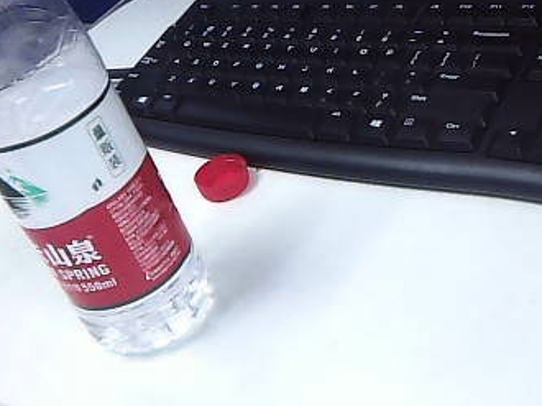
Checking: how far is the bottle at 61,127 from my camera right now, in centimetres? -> 28.4
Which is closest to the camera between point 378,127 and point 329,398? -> point 329,398
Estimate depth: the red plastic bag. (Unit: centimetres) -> Not visible
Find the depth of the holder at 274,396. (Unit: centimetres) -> Not in the image
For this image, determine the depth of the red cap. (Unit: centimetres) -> 44.6
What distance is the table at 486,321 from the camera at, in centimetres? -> 32.0
